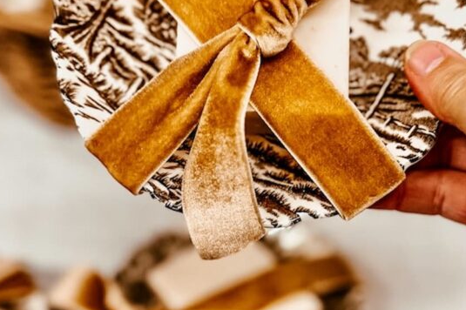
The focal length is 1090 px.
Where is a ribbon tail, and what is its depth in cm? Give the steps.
Pixel: (224, 160)
Edge pixels: (214, 258), (239, 33)
Apparent size = √((239 − 214)² + (258 − 33)²) = 226 px
Physical size ≈ 8.4 cm
Distance = focal length × physical size ÷ apparent size = 1090 × 8.4 ÷ 226 = 40.5 cm
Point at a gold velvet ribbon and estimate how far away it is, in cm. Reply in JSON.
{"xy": [249, 59], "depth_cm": 42.1}
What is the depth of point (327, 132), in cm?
42.1
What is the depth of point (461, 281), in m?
0.592
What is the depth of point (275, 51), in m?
0.424
